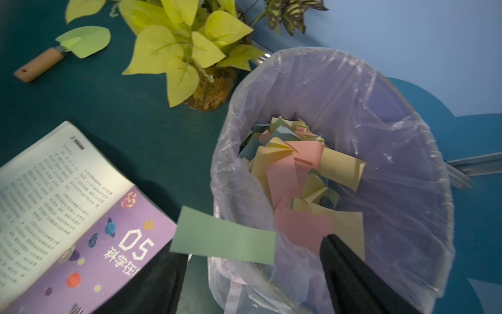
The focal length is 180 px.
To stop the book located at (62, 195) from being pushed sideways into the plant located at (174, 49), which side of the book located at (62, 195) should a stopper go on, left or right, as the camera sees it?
Right
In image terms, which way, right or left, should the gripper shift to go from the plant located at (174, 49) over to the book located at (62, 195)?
Left
